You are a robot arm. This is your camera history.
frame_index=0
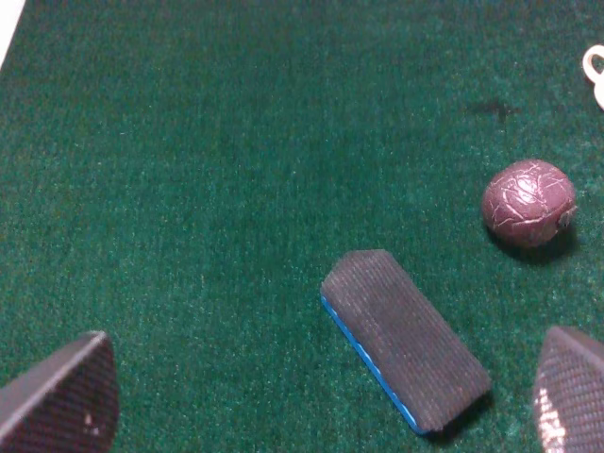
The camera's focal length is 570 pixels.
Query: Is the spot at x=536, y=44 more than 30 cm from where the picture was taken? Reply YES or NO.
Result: YES
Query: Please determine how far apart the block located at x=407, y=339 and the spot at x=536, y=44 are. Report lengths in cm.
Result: 34 cm
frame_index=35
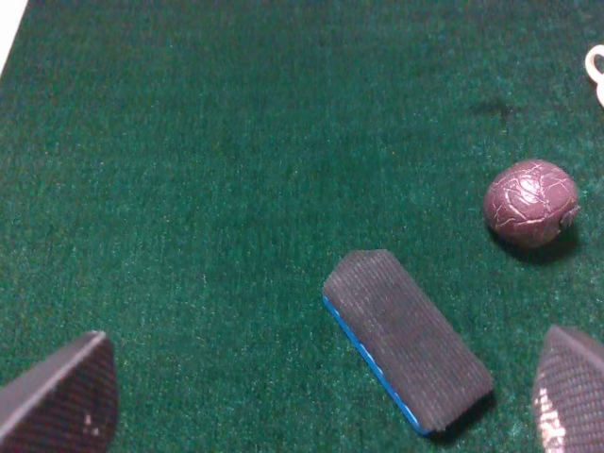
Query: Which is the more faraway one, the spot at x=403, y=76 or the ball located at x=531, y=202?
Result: the spot at x=403, y=76
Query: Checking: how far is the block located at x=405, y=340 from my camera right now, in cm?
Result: 34 cm
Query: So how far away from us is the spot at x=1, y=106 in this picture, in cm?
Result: 47 cm
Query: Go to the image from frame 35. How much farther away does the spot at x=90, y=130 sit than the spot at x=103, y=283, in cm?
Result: 7 cm
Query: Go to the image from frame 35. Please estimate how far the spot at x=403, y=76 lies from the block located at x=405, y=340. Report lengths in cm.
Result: 26 cm
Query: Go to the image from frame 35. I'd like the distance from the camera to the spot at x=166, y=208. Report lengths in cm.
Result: 42 cm
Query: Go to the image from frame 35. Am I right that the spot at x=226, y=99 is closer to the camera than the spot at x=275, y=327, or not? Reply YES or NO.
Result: NO
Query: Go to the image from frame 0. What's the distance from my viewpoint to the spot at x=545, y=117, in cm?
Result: 49 cm
